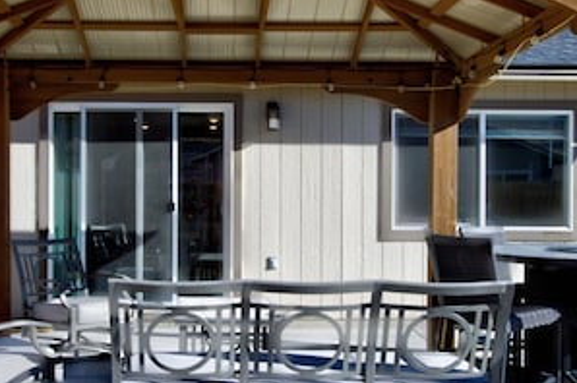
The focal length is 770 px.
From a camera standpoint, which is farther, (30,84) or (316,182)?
(316,182)

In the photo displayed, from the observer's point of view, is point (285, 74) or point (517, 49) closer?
point (517, 49)

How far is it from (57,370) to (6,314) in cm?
241

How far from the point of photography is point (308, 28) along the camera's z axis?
18.1 ft

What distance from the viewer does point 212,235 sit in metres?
7.88

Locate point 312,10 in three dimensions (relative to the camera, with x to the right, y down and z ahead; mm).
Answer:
(155, -1209, 5222)

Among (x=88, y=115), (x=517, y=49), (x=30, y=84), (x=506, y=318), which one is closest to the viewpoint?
(x=506, y=318)

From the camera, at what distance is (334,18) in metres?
5.38

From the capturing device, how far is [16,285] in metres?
7.49

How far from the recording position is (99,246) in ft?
25.4

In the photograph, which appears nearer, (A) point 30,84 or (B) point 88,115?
(A) point 30,84

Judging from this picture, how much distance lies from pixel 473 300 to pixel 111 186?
4185 millimetres

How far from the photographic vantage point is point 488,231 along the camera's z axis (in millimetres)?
6122

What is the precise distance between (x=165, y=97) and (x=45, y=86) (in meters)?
1.77

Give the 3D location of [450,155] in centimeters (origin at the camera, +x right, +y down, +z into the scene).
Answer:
(122, -27, 598)

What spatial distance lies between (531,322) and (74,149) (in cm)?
500

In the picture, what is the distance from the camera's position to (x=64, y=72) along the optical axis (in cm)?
613

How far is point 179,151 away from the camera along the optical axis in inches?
307

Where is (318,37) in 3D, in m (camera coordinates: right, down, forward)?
(0.21, -1.13, 5.73)

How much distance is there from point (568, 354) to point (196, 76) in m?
3.39

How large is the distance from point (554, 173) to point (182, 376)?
5.82m

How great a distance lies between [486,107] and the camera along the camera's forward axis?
7954 millimetres

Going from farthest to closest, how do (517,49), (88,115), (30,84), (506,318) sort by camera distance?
1. (88,115)
2. (30,84)
3. (517,49)
4. (506,318)
